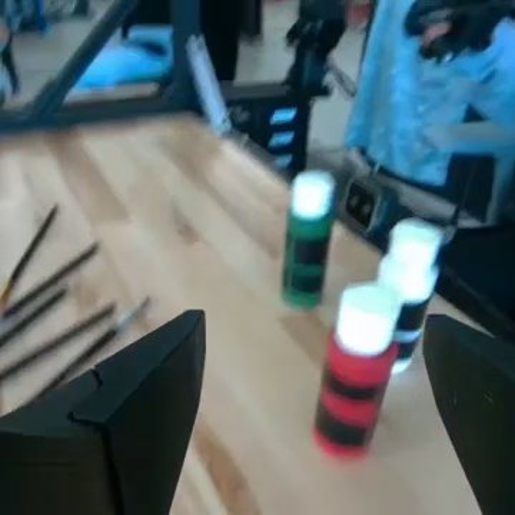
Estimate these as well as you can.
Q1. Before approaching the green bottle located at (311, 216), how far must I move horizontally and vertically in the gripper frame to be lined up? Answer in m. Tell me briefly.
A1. It's 0.012 m to the right and 0.024 m down.

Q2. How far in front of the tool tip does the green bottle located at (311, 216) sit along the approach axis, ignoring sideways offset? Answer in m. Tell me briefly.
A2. About 0.211 m.

